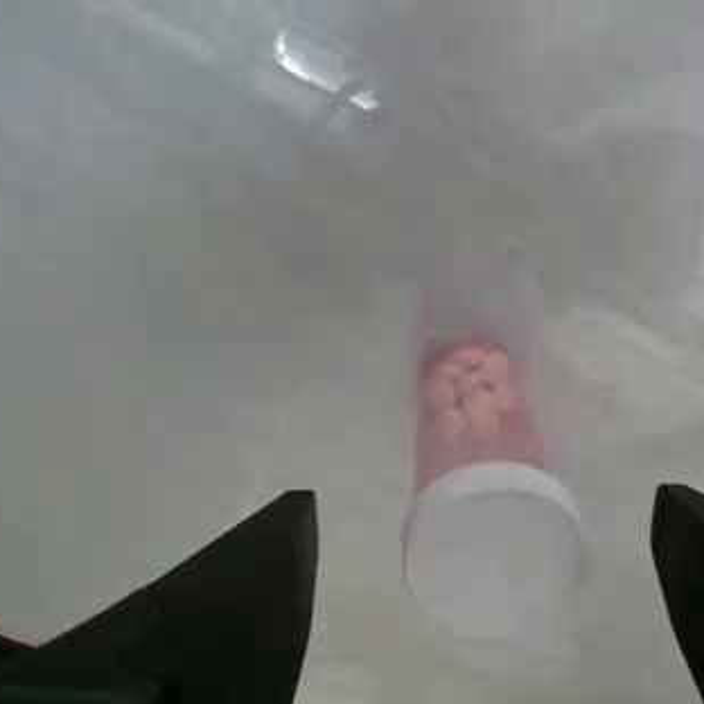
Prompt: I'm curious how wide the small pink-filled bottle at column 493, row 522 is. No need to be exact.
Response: ~2 centimeters

